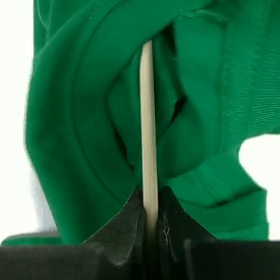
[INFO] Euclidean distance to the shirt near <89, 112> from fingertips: 1.9 inches.
